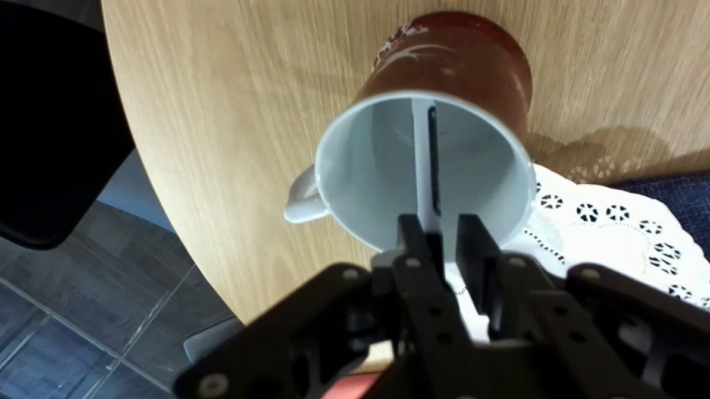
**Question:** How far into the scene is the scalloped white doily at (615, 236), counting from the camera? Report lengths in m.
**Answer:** 0.256 m.

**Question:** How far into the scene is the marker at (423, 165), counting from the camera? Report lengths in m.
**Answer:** 0.172 m.

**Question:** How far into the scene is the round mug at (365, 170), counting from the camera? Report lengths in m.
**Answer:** 0.234 m.

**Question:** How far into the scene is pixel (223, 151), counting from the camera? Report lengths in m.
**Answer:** 0.337 m.

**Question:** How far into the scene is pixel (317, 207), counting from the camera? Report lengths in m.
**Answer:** 0.220 m.

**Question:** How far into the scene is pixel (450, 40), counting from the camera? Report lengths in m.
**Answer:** 0.199 m.

